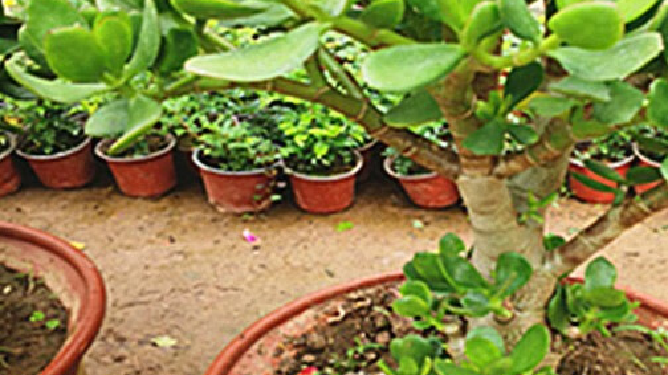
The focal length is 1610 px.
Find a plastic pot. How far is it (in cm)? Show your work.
Location: (236, 187)
Edges: (200, 178), (272, 196)
Apparent size = √((272 − 200)² + (196 − 178)²) = 74 px
Actual size ≈ 10.8 cm
Distance from the camera = focal length × actual size / apparent size = 1610 × 10.8 / 74 = 235.0 cm
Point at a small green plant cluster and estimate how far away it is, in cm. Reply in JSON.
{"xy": [459, 345], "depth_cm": 141.5}
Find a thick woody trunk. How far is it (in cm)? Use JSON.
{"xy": [495, 239], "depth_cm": 135.9}
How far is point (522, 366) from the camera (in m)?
1.304
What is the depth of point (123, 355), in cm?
197.3
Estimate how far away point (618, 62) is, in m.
1.003
